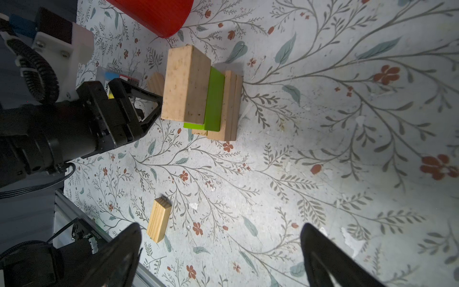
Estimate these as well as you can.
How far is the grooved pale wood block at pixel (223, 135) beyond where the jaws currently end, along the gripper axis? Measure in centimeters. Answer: For the fingertips to be even with the grooved pale wood block at pixel (223, 135), the arm must advance 10.4cm.
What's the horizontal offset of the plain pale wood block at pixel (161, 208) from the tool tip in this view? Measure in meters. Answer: The lateral move that lines the hand up with the plain pale wood block at pixel (161, 208) is 0.092m left.
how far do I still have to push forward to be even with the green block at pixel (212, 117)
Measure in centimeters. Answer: To be level with the green block at pixel (212, 117), the gripper must still advance 10.3cm.
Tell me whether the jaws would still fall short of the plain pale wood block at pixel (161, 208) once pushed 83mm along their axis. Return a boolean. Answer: true
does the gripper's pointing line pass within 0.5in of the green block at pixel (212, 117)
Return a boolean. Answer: false
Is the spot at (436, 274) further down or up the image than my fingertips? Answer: In the image, the spot at (436, 274) appears further down.
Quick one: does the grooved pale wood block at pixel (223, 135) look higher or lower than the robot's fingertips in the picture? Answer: In the picture, the grooved pale wood block at pixel (223, 135) appears higher than the robot's fingertips.
